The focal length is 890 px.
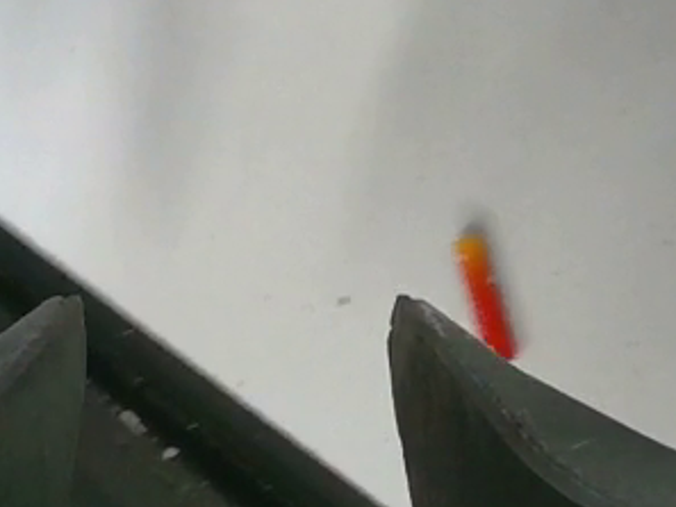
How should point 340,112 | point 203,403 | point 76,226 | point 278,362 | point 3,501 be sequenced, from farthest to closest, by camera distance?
point 76,226 > point 203,403 > point 278,362 > point 340,112 > point 3,501

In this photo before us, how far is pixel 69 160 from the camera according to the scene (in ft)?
1.359

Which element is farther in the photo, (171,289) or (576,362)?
(171,289)

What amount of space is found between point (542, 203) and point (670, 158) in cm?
4.1

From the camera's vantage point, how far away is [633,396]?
0.291 metres

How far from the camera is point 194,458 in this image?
1.271 feet

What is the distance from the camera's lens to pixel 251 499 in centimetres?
37.4

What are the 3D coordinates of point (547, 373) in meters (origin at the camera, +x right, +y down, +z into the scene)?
(0.068, 0.040, 0.305)

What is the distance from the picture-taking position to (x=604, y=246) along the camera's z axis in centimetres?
29.1

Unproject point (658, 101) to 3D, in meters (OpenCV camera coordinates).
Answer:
(0.096, -0.046, 0.278)

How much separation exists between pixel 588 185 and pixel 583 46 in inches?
1.73

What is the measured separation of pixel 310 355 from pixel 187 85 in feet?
0.410

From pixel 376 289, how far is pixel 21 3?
0.772 feet

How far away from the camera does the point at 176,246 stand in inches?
15.10

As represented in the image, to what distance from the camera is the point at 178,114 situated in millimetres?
376

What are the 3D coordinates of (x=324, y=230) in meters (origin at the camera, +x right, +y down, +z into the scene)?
(-0.006, -0.009, 0.344)

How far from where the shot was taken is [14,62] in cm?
42.9

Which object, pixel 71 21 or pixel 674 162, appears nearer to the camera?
pixel 674 162

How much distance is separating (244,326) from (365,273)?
62 mm

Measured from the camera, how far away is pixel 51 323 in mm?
127

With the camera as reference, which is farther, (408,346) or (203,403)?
(203,403)

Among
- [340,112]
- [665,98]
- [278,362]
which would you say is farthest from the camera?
[278,362]

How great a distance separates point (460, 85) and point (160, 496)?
0.223 meters
